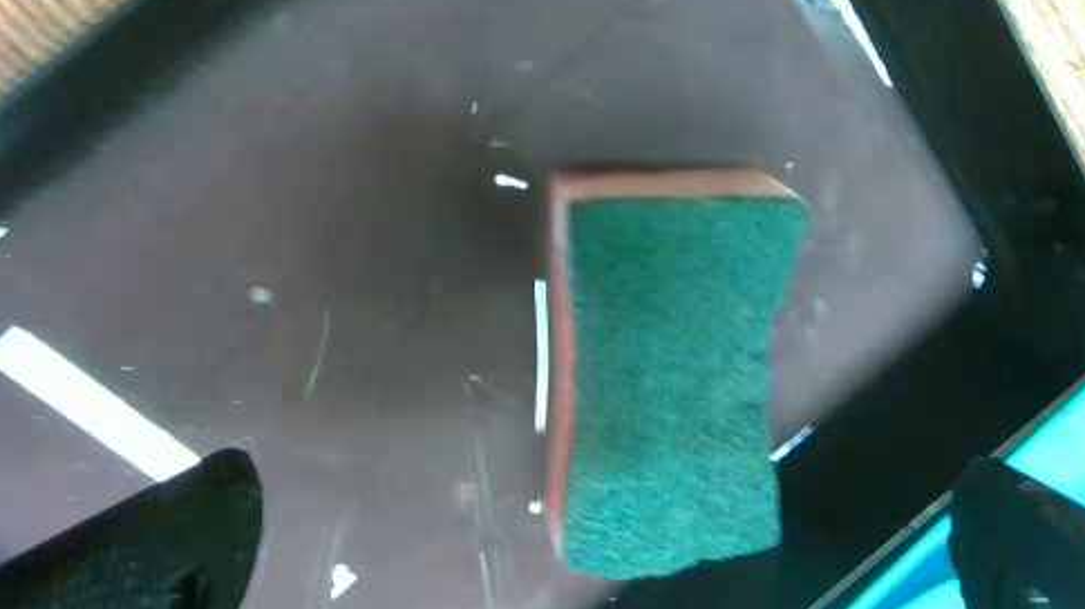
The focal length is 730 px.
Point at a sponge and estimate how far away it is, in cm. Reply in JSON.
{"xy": [676, 240], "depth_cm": 15.5}
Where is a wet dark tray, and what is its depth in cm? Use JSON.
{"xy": [253, 177], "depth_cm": 15.9}
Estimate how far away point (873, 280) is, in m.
0.200
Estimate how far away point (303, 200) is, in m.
0.162
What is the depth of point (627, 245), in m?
0.153
